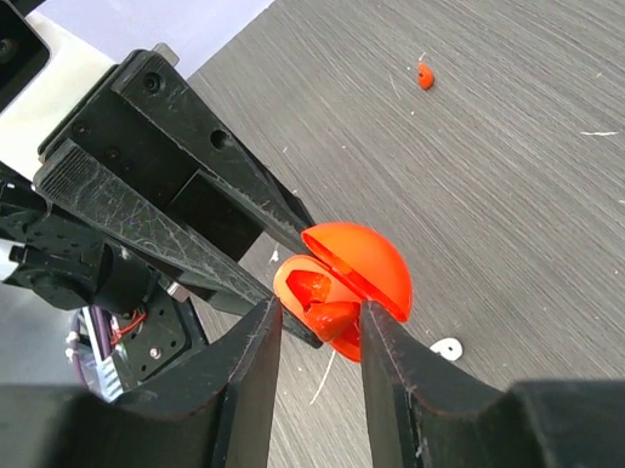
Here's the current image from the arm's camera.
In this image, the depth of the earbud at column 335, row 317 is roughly 16.5 centimeters.
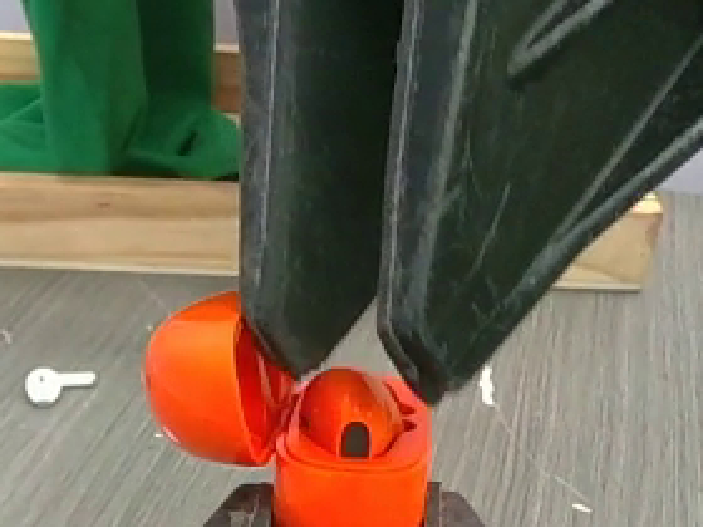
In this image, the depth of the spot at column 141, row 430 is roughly 44.6 centimeters.
